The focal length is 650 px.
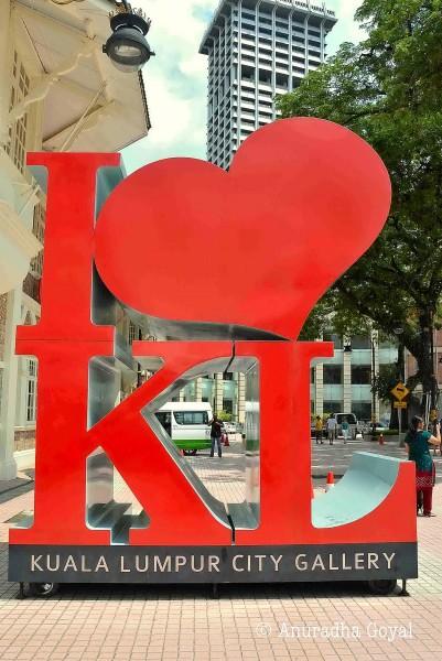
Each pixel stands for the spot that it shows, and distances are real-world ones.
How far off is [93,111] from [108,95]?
2.42 ft

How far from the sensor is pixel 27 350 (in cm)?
597

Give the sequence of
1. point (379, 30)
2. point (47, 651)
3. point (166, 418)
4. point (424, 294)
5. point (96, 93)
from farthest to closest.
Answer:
point (166, 418), point (424, 294), point (379, 30), point (96, 93), point (47, 651)

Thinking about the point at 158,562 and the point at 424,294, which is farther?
the point at 424,294

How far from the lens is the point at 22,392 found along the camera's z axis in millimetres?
15766

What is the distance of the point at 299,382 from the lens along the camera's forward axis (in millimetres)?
5992

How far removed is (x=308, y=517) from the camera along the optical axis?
19.0ft

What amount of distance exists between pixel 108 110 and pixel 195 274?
10.7 m

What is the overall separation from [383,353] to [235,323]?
58.9 meters

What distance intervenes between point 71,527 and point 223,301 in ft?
8.01

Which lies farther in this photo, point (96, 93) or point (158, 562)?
point (96, 93)

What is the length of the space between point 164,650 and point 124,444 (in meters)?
1.82

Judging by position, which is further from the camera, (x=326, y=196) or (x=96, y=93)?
(x=96, y=93)

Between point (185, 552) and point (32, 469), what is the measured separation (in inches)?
465

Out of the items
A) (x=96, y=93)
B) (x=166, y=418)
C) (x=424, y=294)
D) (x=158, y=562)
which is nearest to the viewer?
(x=158, y=562)

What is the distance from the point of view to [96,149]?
705 inches

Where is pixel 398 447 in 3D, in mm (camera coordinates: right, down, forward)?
(8123, 5374, 29688)

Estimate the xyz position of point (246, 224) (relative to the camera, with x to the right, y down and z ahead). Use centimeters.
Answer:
(24, -100, 612)

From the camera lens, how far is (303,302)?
6.18 m

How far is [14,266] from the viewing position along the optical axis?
11688 mm

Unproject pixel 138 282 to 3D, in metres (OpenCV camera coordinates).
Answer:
(-0.78, -0.45, 6.10)

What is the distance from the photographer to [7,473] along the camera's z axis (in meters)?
13.9

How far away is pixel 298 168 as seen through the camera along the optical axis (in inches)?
242
